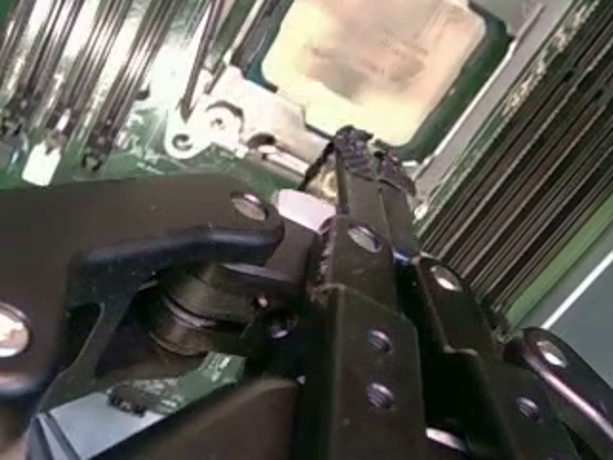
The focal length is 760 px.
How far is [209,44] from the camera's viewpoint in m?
0.18

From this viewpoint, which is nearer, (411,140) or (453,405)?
(453,405)

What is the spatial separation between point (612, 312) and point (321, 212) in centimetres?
11.1

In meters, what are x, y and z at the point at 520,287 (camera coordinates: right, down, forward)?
(0.064, 0.017, 0.227)

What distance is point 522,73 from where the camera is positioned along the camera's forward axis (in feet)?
0.62

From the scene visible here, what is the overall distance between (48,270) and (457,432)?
53 millimetres

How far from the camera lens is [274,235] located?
11.6cm

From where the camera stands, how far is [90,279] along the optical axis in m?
0.09

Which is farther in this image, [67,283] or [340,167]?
[340,167]

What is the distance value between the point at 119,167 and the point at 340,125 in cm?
6.1

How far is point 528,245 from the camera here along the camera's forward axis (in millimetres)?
219

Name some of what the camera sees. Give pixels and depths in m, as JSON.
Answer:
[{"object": "cpu cover", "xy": [520, 16], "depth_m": 0.180}]

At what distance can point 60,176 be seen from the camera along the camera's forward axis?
0.612 feet

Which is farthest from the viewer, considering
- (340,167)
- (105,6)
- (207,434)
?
(105,6)

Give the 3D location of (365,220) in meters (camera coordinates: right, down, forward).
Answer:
(0.010, -0.002, 0.133)

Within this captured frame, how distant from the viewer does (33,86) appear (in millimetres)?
184

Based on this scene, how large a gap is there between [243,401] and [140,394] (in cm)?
17.1

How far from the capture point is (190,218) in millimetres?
103
